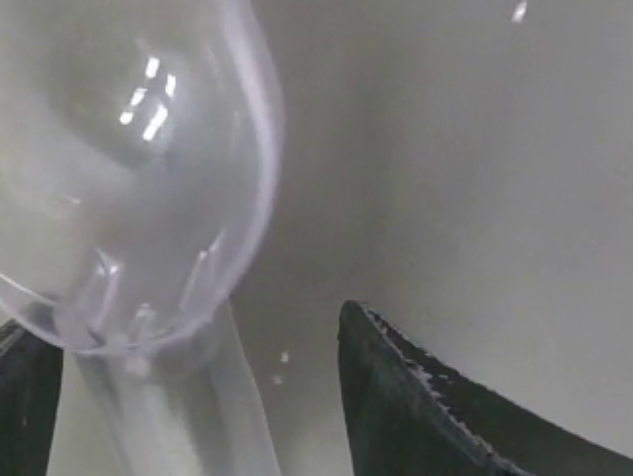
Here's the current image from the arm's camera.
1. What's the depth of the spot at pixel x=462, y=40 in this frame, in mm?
153 millimeters
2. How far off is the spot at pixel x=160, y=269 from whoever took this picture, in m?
0.155 meters
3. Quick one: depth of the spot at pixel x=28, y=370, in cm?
11.7 centimeters
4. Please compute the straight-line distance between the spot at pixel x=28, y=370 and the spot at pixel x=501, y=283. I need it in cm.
9.7 centimeters
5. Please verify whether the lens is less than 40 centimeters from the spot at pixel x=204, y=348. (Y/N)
Y
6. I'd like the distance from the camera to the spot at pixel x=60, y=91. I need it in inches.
5.7 inches
